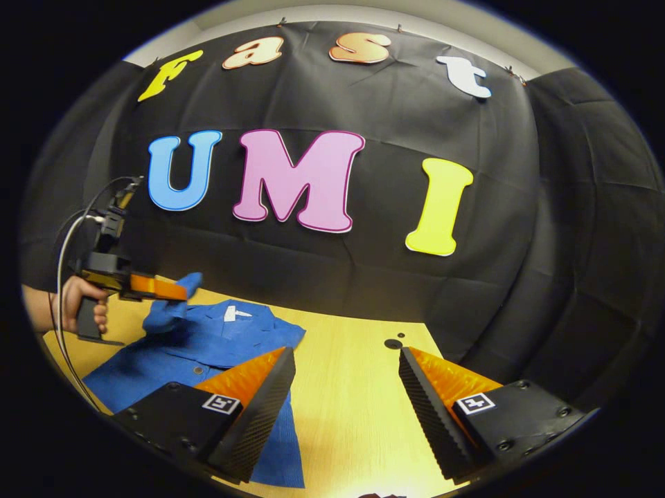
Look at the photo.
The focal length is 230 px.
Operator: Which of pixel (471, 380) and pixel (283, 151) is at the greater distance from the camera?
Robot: pixel (283, 151)
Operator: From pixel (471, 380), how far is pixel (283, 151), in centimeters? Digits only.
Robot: 65.5
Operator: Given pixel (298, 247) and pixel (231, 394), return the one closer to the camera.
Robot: pixel (231, 394)
